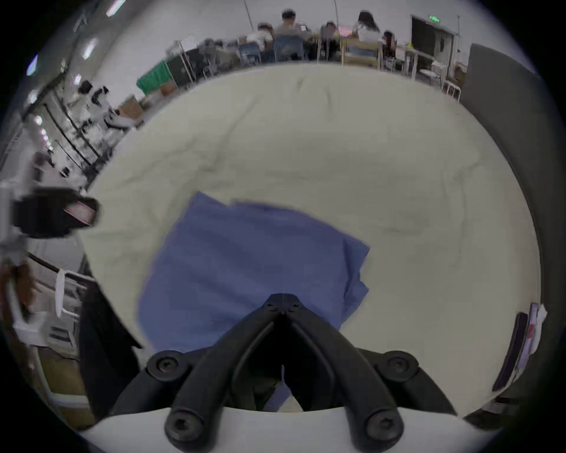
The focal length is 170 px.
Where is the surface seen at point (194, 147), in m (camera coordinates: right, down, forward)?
(-0.214, -0.192, 0.344)

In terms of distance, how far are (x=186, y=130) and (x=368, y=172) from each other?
525 mm

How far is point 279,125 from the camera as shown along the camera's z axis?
326 mm

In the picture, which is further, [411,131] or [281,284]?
[411,131]

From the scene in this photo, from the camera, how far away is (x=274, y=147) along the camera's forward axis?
28.6 cm

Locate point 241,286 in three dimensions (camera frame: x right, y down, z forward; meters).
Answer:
(-0.051, 0.074, 0.195)

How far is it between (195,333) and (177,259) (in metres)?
0.10

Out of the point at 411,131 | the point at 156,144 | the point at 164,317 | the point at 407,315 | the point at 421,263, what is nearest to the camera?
the point at 407,315

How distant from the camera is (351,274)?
0.17 m

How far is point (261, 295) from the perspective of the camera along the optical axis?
7.34 inches

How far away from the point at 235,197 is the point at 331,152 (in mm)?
175

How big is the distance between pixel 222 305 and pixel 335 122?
15.47 inches

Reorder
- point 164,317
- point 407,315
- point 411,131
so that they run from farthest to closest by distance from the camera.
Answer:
1. point 411,131
2. point 164,317
3. point 407,315

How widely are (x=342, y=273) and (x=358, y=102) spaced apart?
0.46 metres

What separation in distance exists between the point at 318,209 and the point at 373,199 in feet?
0.26

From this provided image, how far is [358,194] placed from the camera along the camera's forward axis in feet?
0.70

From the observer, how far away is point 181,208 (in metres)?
0.25

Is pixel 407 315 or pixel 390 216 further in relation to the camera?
pixel 390 216

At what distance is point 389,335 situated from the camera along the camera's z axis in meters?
0.13

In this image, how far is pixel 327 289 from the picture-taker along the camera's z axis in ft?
0.58

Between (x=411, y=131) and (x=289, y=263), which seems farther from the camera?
(x=411, y=131)

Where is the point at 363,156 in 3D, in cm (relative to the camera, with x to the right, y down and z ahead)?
(13.6, -11.8, 24.7)

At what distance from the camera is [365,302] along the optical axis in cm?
15.1
